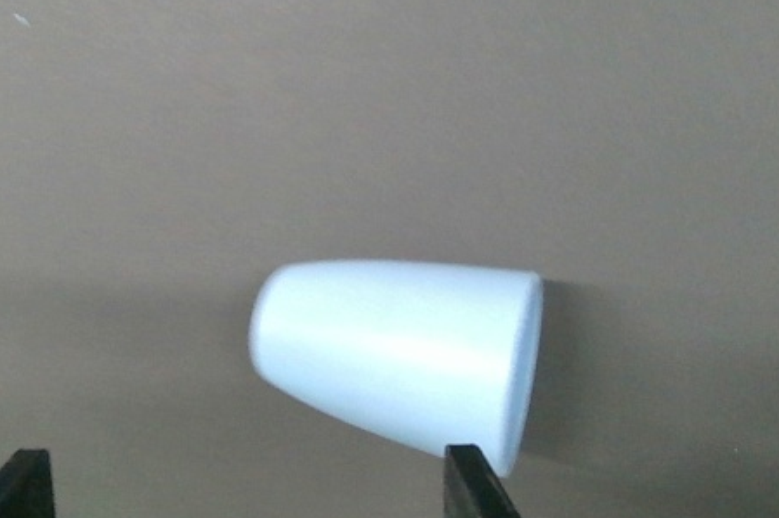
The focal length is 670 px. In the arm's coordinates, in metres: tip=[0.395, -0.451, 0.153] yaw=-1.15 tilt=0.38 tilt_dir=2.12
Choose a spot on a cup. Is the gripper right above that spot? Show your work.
Cup: pixel (401, 366)
Where the gripper would land: (360, 368)
Gap right in the image ≈ 0.016 m
Gap up in the image ≈ 0.004 m
Image right, in the arm's axes = (cos(yaw), sin(yaw)) = (cos(-1.15), sin(-1.15)) = (0.408, -0.913)
Image up, in the arm's axes = (-sin(yaw), cos(yaw)) = (0.913, 0.408)
Move = gap right × image right + gap up × image up = 0.016 × (0.408, -0.913) + 0.004 × (0.913, 0.408) = (0.010, -0.013) m
New position = tip + move = (0.395, -0.451) + (0.010, -0.013) = (0.405, -0.464) m
Distance to move = √(0.010² + (-0.013)²) = 0.016 m
Lined up (within 0.02 m)? 0.016 < 0.02, so yes
